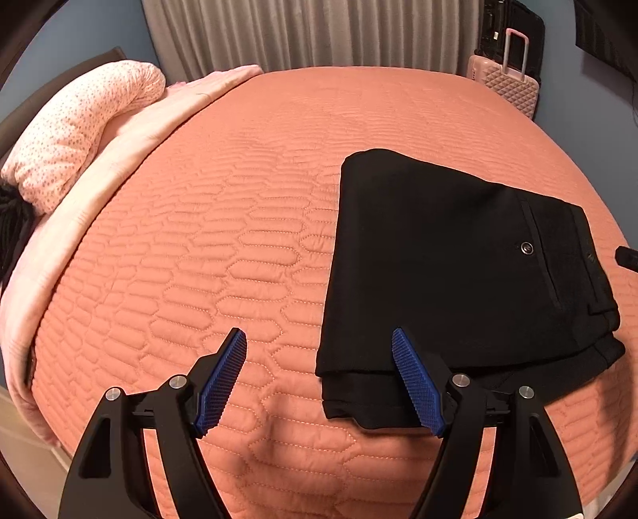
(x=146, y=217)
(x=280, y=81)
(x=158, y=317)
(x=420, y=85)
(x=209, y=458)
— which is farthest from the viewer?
(x=280, y=81)

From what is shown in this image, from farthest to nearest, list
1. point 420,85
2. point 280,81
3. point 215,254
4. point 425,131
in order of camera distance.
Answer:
point 280,81, point 420,85, point 425,131, point 215,254

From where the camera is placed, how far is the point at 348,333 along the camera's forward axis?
15.8 centimetres

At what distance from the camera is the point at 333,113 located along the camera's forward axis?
0.431m

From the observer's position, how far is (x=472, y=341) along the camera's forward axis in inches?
5.51

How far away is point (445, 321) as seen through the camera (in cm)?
15.3

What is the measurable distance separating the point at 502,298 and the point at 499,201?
12.9cm

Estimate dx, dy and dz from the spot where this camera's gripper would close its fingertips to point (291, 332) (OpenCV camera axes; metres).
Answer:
(-0.021, 0.012, 0.049)

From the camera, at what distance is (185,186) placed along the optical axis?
1.059ft

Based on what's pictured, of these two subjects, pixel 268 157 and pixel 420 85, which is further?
pixel 420 85

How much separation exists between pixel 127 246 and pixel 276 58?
1.563 meters

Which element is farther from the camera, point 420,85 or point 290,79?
point 290,79

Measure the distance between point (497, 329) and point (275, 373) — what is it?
0.536ft

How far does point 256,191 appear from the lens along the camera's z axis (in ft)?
0.950

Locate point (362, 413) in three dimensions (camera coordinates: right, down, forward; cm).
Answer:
(2.5, 8.3, 12.5)

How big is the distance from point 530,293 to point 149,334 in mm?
339

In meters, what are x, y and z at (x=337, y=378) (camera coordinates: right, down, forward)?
(0.011, 0.067, 0.143)

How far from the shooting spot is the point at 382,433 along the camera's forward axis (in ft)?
0.430

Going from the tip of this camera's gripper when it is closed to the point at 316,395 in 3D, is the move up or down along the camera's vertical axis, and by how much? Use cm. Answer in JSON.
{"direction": "down", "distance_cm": 5.0}

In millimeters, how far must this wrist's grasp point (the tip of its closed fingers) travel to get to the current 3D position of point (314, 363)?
46

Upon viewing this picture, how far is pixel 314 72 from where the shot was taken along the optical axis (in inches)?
30.21

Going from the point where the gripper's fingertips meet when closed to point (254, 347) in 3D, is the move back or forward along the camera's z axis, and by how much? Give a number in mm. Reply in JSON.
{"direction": "forward", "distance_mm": 44}

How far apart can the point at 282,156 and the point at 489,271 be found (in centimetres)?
30.6

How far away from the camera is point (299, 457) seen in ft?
0.412

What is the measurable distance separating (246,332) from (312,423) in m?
0.085

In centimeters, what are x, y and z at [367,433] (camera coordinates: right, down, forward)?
(3.1, 10.6, 13.3)

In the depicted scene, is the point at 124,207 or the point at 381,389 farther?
the point at 124,207
